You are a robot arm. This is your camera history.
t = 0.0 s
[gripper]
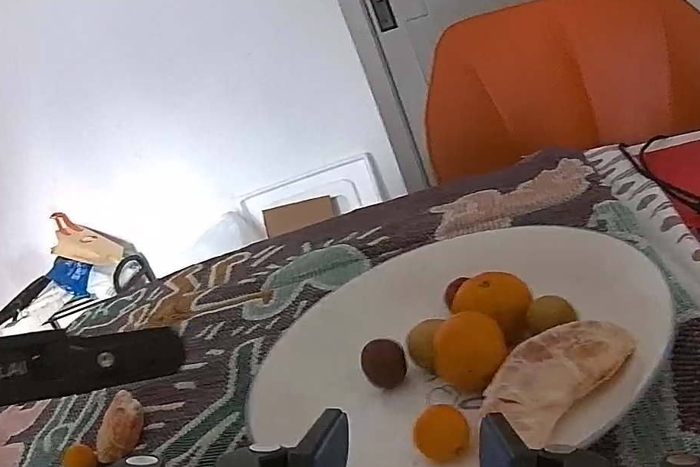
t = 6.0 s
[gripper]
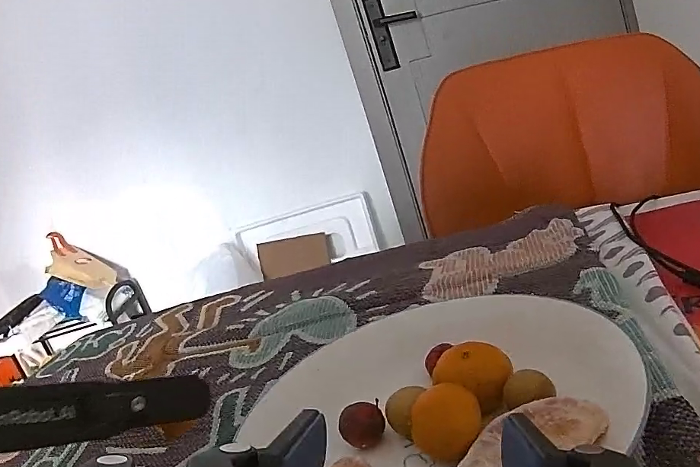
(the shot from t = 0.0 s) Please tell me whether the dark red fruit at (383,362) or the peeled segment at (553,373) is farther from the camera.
The dark red fruit.
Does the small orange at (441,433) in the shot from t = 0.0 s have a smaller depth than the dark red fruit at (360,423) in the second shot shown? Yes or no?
Yes.
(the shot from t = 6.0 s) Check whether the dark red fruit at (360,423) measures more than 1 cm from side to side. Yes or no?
Yes.
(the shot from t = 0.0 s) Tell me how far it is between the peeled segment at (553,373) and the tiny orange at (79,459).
About 29 cm.
